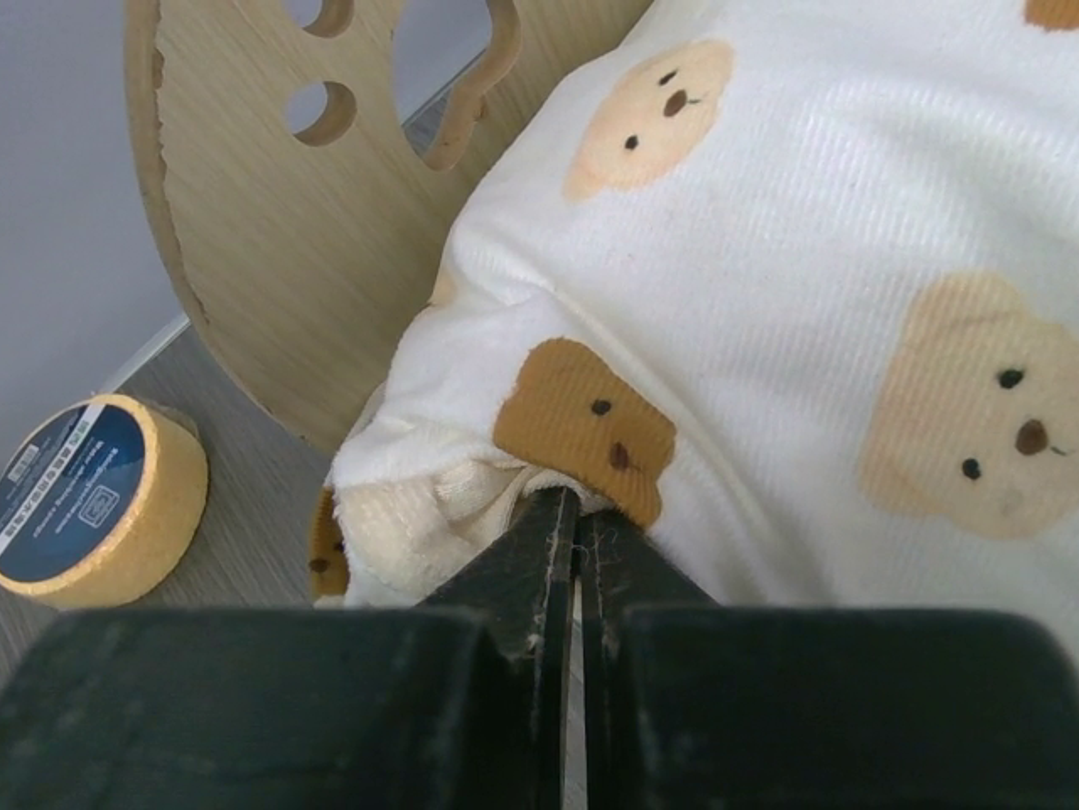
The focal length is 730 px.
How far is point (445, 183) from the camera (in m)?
0.21
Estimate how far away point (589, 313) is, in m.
0.13
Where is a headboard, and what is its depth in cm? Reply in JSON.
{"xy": [302, 218], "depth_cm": 17.9}
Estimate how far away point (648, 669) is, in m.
0.03
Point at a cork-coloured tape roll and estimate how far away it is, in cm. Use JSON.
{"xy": [98, 490], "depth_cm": 35.6}
